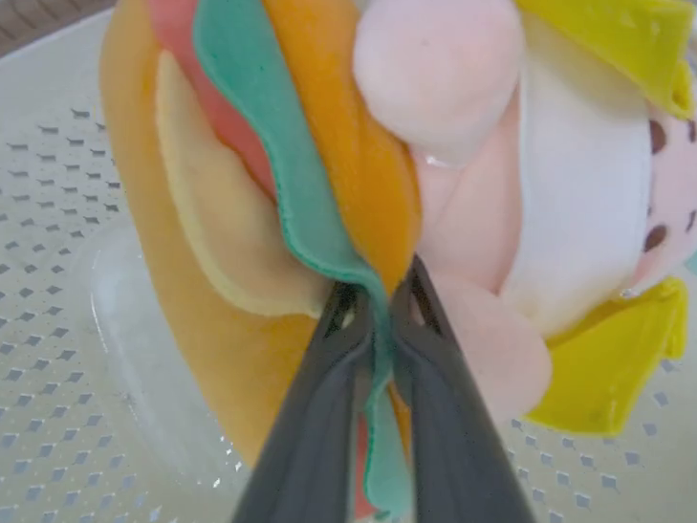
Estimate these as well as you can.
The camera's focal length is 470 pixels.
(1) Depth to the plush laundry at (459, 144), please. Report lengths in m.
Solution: ~0.092 m
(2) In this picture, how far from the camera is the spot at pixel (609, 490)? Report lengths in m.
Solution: ~0.170 m
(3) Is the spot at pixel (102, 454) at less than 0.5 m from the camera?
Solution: yes
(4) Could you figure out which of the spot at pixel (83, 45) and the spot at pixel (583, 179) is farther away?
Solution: the spot at pixel (83, 45)
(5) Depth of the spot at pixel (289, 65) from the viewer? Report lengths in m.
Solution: ~0.090 m
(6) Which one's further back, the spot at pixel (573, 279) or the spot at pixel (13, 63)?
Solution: the spot at pixel (13, 63)
